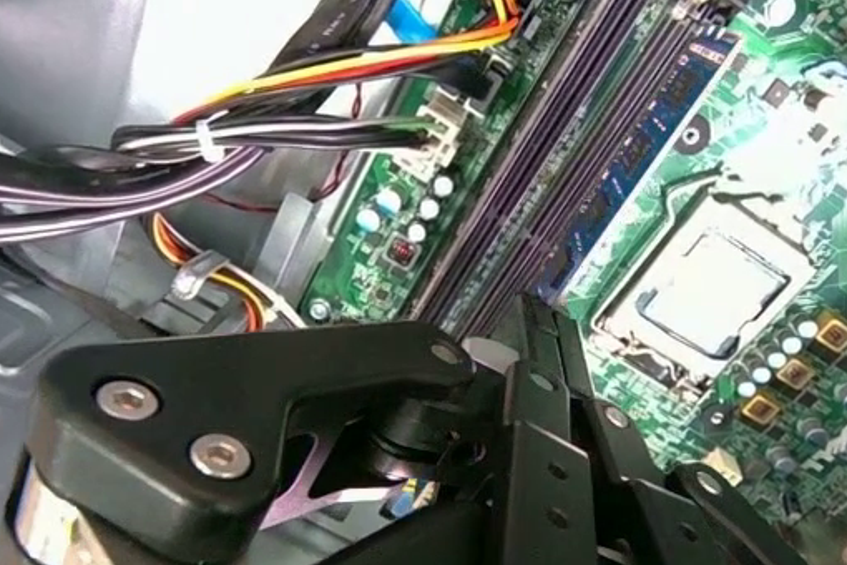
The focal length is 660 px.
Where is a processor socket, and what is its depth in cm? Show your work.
Position in the image: (718, 273)
Endpoints: (635, 364), (766, 225)
Apparent span = √((766 − 635)² + (364 − 225)²) = 191 px
True span ≈ 6.4 cm
Depth = focal length × true span / apparent span = 660 × 6.4 / 191 = 22.1 cm
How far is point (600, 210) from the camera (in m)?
0.21
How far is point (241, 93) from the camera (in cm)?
15.5
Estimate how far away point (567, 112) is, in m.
0.20
